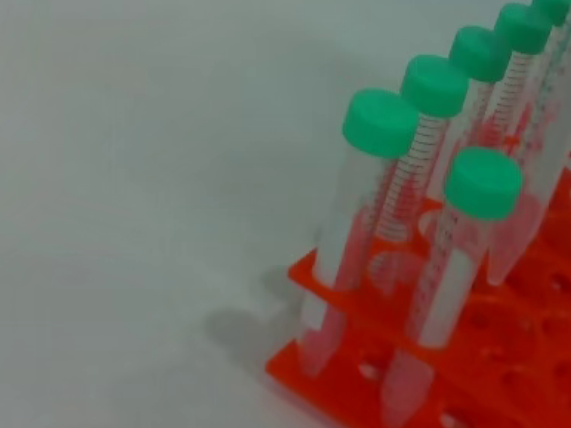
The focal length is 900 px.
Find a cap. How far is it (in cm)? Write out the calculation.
Position in the image: (484, 182)
Endpoints: (449, 172), (518, 195)
Apparent size = √((518 − 449)² + (195 − 172)²) = 73 px
True size ≈ 2.0 cm
Depth = focal length × true size / apparent size = 900 × 2.0 / 73 = 24.7 cm
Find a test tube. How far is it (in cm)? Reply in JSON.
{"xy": [379, 128], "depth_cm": 25.3}
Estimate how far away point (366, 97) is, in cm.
26.1
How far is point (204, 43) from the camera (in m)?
0.484
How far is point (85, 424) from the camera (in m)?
0.285
